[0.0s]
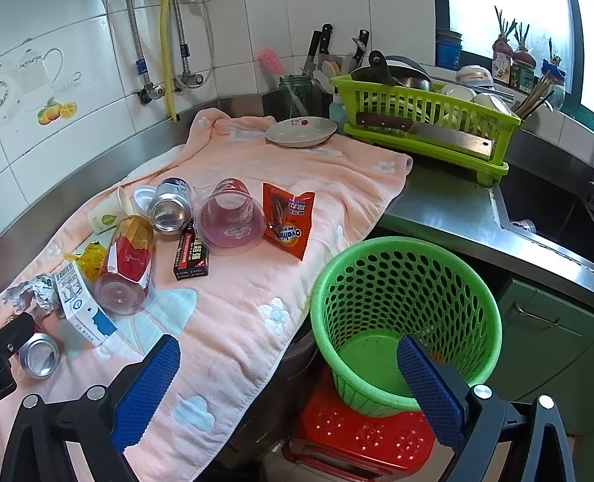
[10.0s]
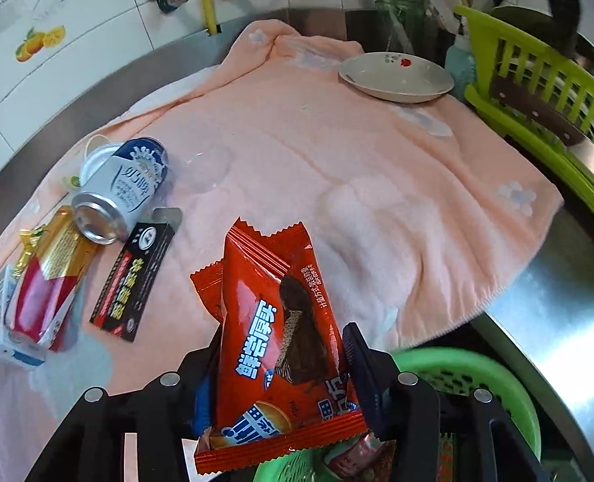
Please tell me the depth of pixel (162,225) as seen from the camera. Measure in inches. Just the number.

8.6

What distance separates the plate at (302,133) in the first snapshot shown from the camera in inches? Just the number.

26.5

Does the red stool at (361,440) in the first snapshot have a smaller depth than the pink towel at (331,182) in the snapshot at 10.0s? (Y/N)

N

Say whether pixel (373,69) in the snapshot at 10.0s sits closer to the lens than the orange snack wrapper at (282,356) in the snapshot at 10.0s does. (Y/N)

N

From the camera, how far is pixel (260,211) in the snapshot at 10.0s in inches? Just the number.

9.2

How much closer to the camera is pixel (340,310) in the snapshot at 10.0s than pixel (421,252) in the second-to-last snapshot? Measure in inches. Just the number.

8.9

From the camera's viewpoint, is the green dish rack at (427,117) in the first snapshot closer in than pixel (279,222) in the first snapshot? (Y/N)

N

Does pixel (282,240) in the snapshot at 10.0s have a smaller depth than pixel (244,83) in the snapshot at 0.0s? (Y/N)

Y

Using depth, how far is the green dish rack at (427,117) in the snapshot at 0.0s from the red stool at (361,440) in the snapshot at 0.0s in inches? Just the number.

25.7

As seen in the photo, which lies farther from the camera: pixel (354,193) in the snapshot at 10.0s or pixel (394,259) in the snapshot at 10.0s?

pixel (354,193) in the snapshot at 10.0s

